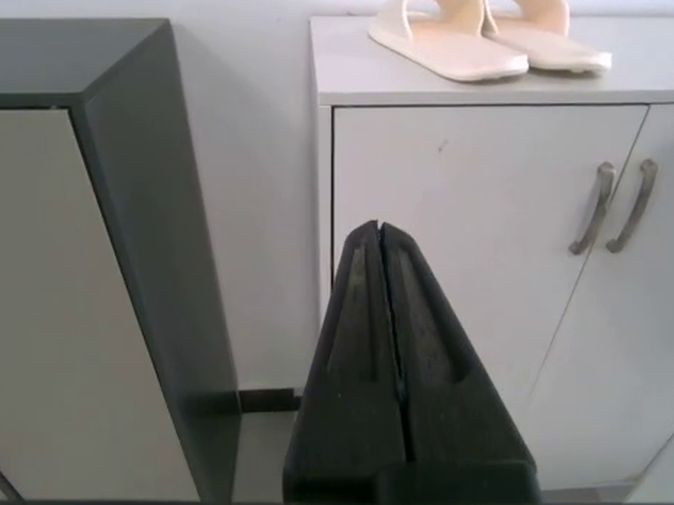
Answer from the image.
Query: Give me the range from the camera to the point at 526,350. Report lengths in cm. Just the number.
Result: 48.5
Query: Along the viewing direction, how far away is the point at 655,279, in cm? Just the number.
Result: 42.7
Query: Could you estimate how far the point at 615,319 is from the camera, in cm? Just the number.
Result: 45.9
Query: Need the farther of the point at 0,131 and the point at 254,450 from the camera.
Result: point at 254,450
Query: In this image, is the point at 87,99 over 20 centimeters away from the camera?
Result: Yes
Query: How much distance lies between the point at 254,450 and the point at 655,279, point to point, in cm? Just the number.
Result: 61.0
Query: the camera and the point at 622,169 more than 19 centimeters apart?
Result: Yes
